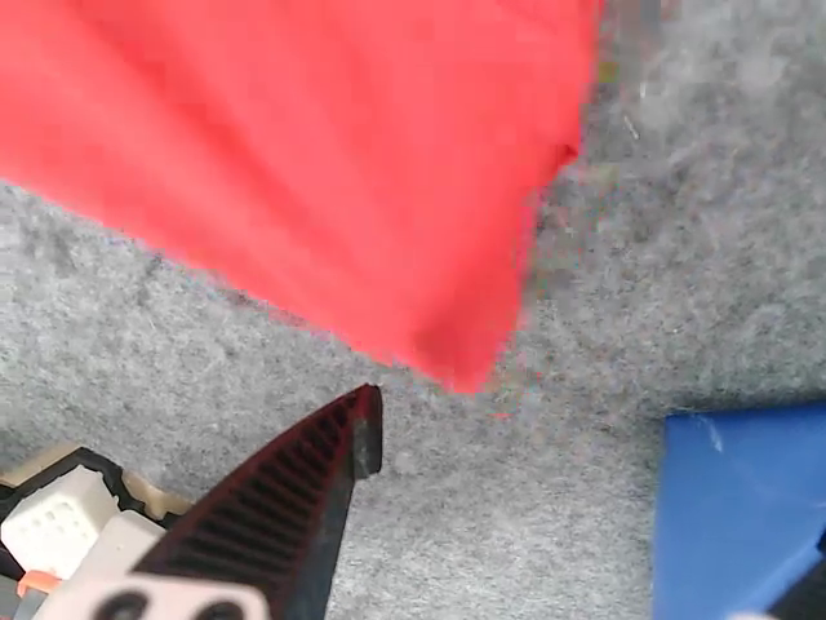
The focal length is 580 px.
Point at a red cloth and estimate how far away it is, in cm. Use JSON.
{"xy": [298, 168], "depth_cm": 14.8}
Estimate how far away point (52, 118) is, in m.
0.152
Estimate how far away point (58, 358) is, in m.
0.209
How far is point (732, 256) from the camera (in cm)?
15.5
